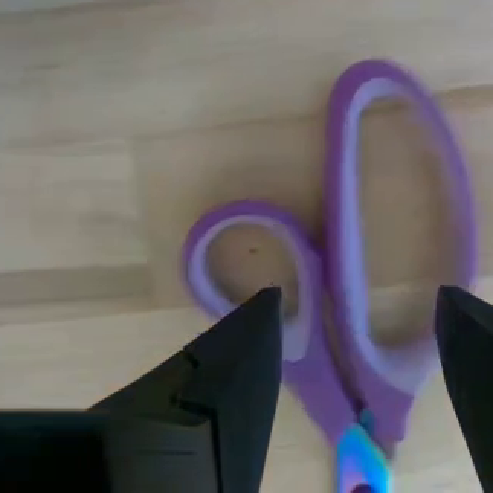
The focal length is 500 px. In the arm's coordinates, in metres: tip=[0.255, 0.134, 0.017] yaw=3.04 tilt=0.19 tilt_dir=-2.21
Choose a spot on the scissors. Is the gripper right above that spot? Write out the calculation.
Scissors: at (356, 406)
Going straight down, the gripper lands at: (333, 283)
Offset right in the picture ≈ 0.008 m
Offset up in the picture ≈ -0.038 m
Picture right, in the arm's axes = (cos(yaw), sin(yaw)) = (cos(3.04), sin(3.04)) = (-0.995, 0.101)
Picture up, in the arm's axes = (-sin(yaw), cos(yaw)) = (-0.101, -0.995)
Move = offset right × picture right + offset up × picture up = 0.008 × (-0.995, 0.101) + (-0.038) × (-0.101, -0.995) = (-0.004, 0.039) m
Target = tip + move = (0.255, 0.134) + (-0.004, 0.039) = (0.251, 0.173) m
Distance to move = √((-0.004)² + 0.039²) = 0.039 m
Lined up (within 0.02 m)? 0.039 ≥ 0.02, so no
